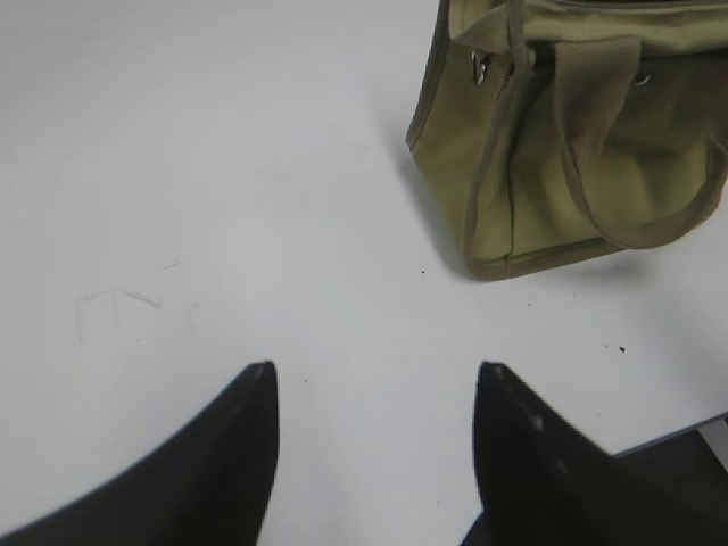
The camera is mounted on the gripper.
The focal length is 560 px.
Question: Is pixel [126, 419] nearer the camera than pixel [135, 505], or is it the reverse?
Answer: Pixel [135, 505].

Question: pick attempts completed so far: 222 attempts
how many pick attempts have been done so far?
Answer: 222 attempts have been completed so far.

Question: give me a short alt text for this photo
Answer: green fabric bag on a white surface

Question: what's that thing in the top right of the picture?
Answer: it's an olive green fabric bag with straps.

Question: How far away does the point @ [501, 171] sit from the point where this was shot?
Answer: ~376mm.

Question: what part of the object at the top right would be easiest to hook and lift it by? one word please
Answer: strap

